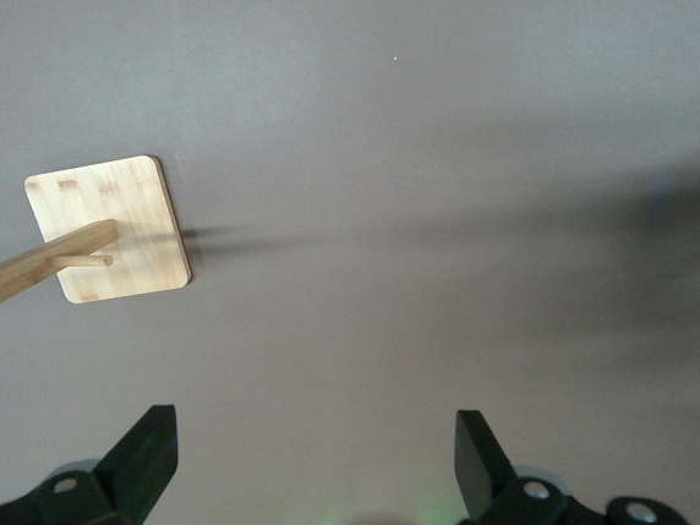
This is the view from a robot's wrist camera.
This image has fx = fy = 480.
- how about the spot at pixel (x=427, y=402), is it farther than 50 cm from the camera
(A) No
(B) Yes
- (B) Yes
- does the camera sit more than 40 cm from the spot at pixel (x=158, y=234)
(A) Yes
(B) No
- (A) Yes
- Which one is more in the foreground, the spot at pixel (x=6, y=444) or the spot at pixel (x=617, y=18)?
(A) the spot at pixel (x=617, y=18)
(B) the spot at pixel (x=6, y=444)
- (A) the spot at pixel (x=617, y=18)
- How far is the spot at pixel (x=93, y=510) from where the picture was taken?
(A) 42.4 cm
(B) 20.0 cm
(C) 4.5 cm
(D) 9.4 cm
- (D) 9.4 cm
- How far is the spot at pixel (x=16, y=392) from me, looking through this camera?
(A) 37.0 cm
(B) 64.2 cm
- (B) 64.2 cm
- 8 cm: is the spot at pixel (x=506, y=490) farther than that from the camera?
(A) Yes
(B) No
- (A) Yes
